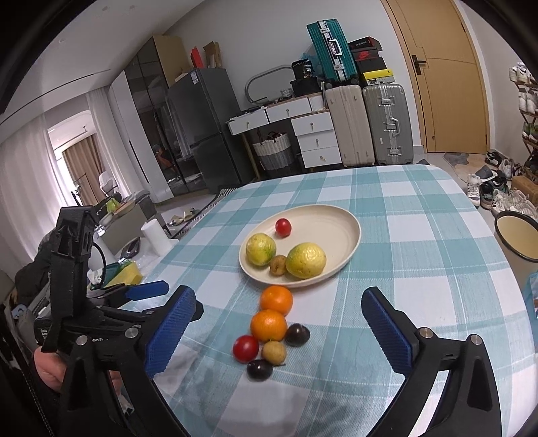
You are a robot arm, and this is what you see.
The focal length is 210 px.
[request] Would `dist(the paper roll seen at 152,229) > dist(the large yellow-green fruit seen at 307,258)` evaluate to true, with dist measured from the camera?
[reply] yes
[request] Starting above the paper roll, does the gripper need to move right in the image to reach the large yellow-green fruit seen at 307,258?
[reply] yes
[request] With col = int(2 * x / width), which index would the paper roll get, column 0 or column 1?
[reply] column 0
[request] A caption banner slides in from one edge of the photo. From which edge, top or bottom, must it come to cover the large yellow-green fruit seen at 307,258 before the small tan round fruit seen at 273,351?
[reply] top
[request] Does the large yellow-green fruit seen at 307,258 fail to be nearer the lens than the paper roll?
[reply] no
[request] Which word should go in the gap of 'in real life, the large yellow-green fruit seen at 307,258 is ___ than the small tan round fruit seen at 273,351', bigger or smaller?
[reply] bigger
